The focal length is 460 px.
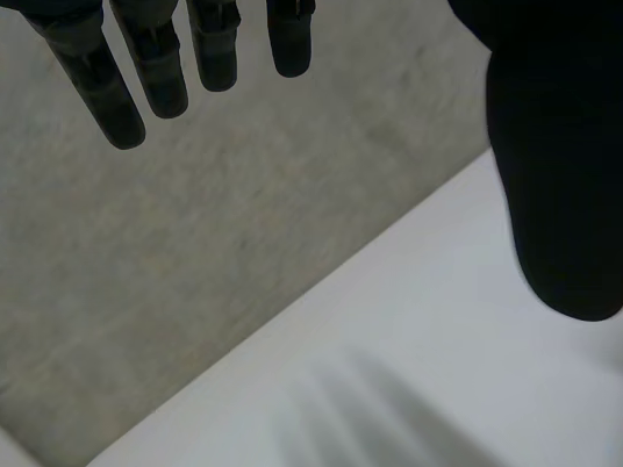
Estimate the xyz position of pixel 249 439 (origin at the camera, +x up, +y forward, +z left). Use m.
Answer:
(-0.172, 0.373, 0.052)

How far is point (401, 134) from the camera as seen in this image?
62.8cm

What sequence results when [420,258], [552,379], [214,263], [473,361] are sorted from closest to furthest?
[552,379] < [473,361] < [420,258] < [214,263]

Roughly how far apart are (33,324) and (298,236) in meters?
0.338

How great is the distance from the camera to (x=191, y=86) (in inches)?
21.89

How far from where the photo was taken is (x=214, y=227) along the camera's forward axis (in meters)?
0.575

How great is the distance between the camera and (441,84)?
63.7 centimetres

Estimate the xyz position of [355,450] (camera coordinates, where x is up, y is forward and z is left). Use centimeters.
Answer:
(-14.0, 28.9, -2.8)

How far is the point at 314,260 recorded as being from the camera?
2.003 ft

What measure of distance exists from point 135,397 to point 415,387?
0.405m

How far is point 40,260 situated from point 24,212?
0.193ft

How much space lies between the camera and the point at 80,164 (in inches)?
20.93

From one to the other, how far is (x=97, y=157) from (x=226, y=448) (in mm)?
362

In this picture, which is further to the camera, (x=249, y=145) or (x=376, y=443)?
(x=249, y=145)

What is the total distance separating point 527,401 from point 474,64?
1.749ft

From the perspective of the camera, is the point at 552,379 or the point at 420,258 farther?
the point at 420,258

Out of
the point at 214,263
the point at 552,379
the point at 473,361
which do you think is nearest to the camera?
the point at 552,379

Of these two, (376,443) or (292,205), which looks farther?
(292,205)

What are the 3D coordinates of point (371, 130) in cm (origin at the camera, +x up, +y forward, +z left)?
(13.7, 61.7, -8.0)

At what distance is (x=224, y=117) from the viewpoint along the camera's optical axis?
0.569 metres

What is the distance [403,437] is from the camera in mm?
273

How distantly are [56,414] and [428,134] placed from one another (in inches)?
23.72

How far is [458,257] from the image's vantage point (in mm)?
421
